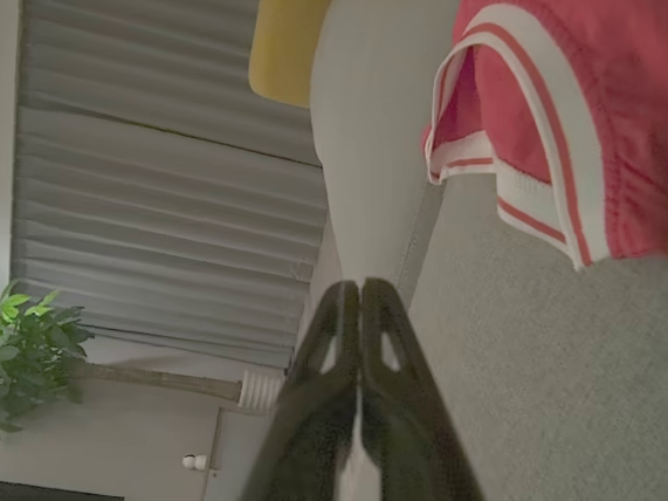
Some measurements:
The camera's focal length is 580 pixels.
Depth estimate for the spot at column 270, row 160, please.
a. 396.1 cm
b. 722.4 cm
a
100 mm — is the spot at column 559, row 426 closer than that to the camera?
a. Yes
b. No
b
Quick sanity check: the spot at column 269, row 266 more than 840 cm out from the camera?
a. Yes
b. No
b
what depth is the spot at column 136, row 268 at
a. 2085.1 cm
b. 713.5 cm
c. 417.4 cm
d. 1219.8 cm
c
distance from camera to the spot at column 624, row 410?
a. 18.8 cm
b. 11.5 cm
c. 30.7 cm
a
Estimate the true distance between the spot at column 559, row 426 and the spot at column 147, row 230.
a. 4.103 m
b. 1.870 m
a
